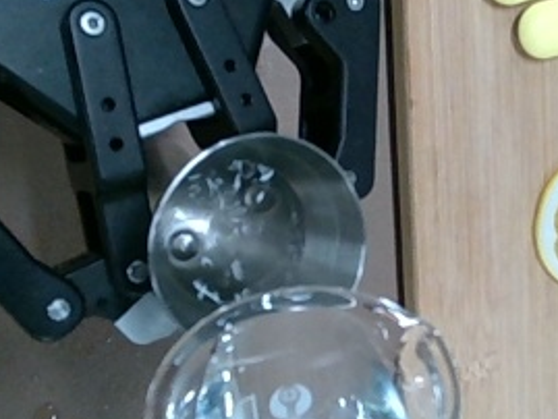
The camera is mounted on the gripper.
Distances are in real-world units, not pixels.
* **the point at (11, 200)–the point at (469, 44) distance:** 177 mm
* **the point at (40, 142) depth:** 295 mm
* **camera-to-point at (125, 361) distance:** 313 mm
